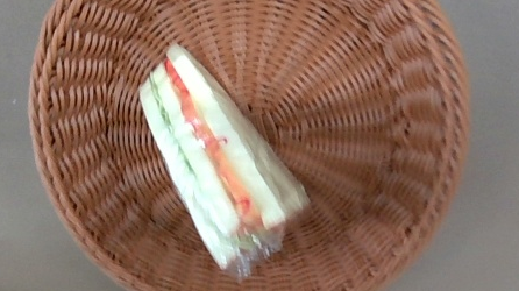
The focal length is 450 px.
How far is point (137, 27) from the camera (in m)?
0.32
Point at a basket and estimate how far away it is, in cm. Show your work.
Position in the image: (326, 38)
Endpoints: (30, 116), (467, 116)
Size in pixels = 467 − 30 = 437 px
Real size ≈ 28.7 cm
Depth = focal length × real size ÷ size in pixels = 450 × 28.7 ÷ 437 = 29.6 cm
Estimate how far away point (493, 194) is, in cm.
36.7
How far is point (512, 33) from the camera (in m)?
0.33
